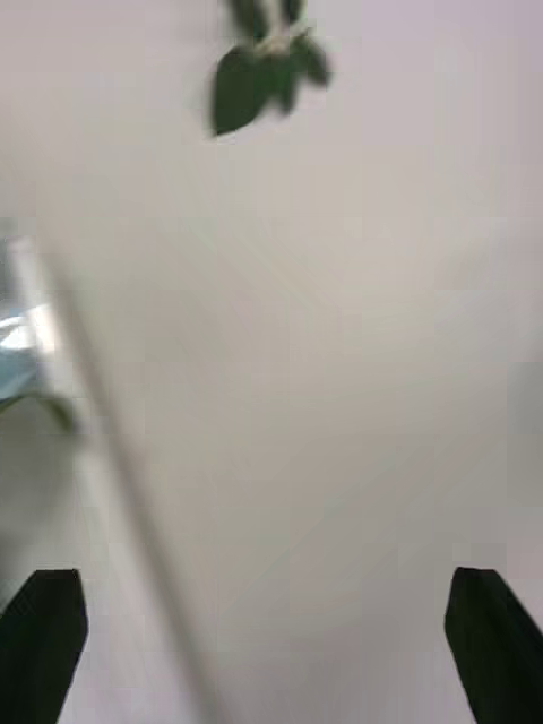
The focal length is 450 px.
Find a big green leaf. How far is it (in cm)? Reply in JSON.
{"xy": [313, 61], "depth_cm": 36.9}
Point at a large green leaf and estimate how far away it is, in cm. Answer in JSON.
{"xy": [242, 86], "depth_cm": 33.8}
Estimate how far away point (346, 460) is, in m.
0.30
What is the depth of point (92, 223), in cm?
29.1
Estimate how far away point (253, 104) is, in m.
0.34
